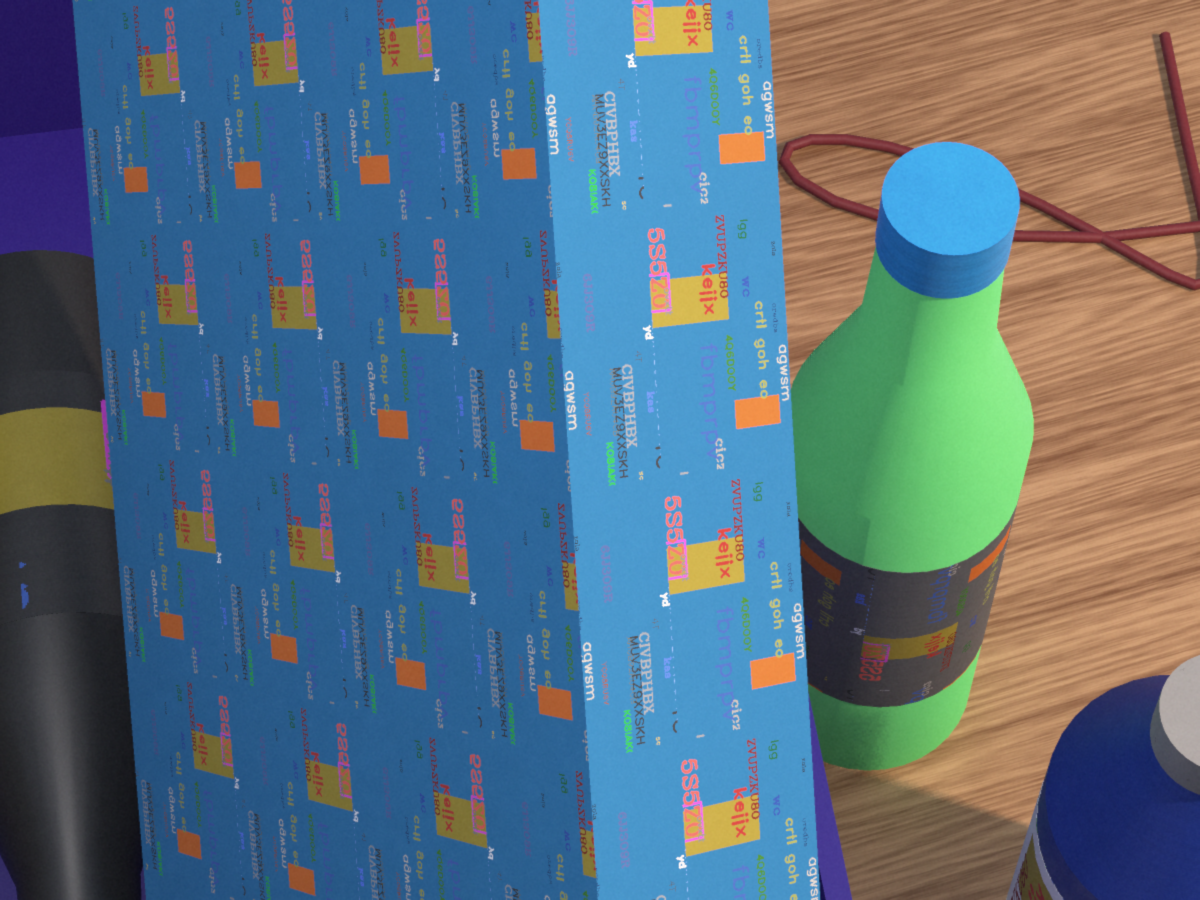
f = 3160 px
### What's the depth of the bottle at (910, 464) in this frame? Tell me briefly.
Approximately 0.738 metres.

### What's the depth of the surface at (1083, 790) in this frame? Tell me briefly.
Approximately 0.732 metres.

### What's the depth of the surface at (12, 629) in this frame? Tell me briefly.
Approximately 0.819 metres.

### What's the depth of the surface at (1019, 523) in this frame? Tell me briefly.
Approximately 0.910 metres.

